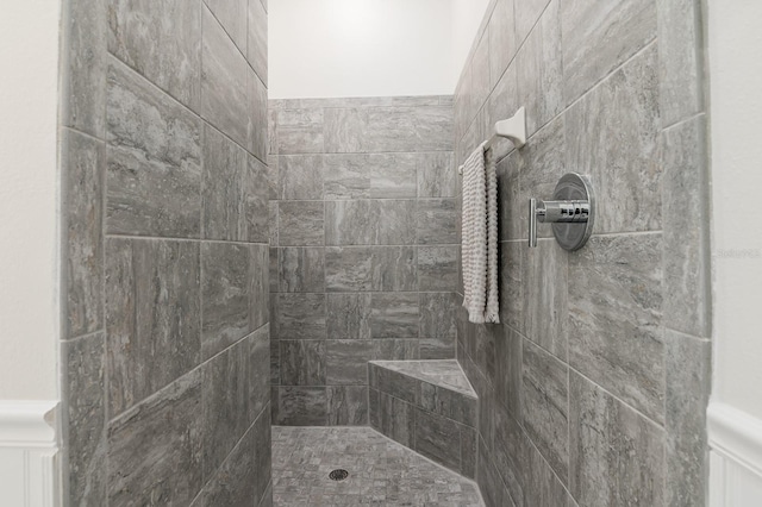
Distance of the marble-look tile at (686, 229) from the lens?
676 millimetres.
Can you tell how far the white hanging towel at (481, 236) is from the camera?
1484 millimetres.
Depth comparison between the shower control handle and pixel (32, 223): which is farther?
The shower control handle.
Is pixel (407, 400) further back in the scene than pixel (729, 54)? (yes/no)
Yes.
